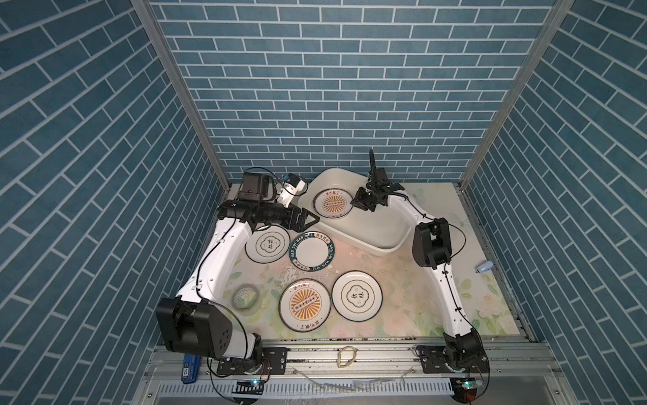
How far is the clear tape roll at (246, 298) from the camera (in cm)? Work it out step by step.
Actual span ≈ 10.6 cm
Edge pixels: (235, 288), (257, 309)
Span in the image = sqrt((257 - 235)^2 + (309 - 288)^2) = 30 px
Focal length ≈ 250 px
Distance = focal length * actual span / span in the image = 250 * 10.6 / 30 = 88.3 cm
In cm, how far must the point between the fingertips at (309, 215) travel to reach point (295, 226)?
9.5
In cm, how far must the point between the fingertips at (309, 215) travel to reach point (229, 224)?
28.7
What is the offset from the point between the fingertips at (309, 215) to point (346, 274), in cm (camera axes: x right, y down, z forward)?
12.1, 22.2, 14.7
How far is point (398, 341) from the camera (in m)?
0.82
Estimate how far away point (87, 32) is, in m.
0.56
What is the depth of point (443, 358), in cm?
75.2
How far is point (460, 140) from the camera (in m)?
1.09
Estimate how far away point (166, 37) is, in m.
0.78
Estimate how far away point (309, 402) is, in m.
0.69
